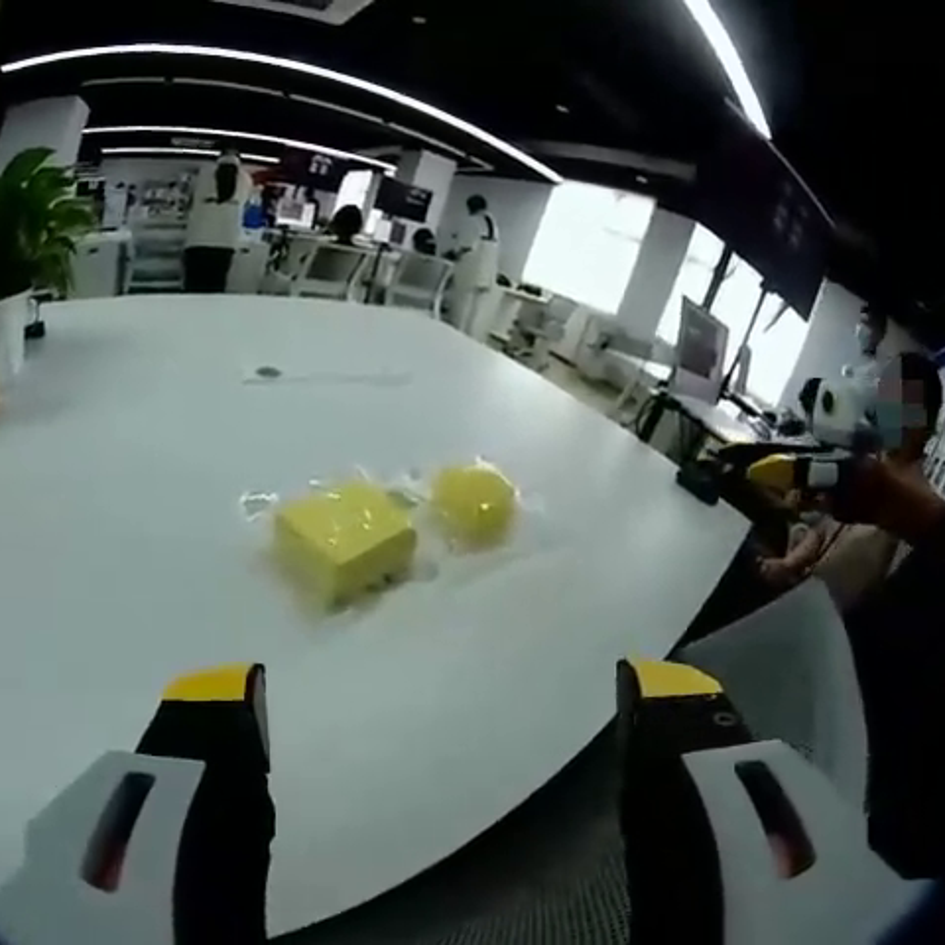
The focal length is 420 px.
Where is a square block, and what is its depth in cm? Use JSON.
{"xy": [341, 542], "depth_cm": 27.6}
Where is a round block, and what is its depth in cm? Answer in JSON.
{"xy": [473, 504], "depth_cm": 37.4}
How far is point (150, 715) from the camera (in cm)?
15.8
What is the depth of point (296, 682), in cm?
21.5
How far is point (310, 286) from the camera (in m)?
2.424
